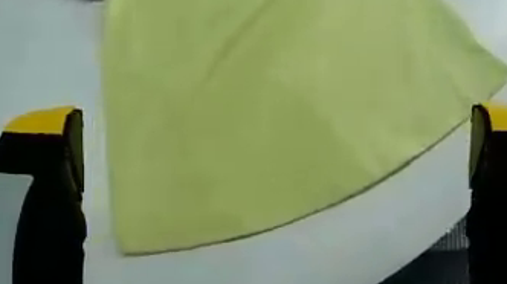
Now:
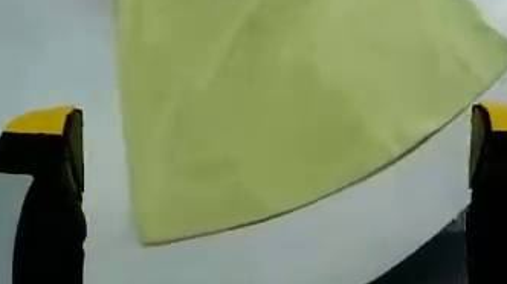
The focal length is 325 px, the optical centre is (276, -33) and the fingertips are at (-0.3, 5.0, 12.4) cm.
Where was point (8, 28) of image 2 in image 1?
out of view
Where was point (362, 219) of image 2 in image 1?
[341, 239]
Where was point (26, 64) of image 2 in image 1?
[14, 73]
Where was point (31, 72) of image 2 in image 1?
[18, 80]
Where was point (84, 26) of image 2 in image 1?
[70, 39]
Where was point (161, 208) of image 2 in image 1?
[141, 221]
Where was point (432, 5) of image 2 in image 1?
[422, 25]
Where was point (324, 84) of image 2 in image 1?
[308, 103]
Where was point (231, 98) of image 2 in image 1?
[213, 115]
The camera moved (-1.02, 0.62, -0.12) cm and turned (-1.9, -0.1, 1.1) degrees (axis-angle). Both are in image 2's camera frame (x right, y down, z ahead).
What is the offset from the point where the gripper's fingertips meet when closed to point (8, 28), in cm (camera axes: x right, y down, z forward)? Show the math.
Match in image 1: out of view, so can't triangulate
Depth by eye ≈ 21.4 cm
Right of the camera ≈ -24.1 cm
Down from the camera ≈ 5.5 cm
Offset = (right, down, depth) - fingertips = (-24.1, 5.5, 21.4) - (-0.3, 5.0, 12.4) = (-23.8, 0.5, 9.0) cm
Between the fingers? no
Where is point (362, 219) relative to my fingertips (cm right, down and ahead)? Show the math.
Match in image 1: (341, 239)
Lens distortion: too large to triangulate
Depth by eye ≈ 15.5 cm
Right of the camera ≈ 5.5 cm
Down from the camera ≈ 16.0 cm
Offset = (right, down, depth) - fingertips = (5.5, 16.0, 15.5) - (-0.3, 5.0, 12.4) = (5.8, 11.0, 3.1) cm
Between the fingers? no
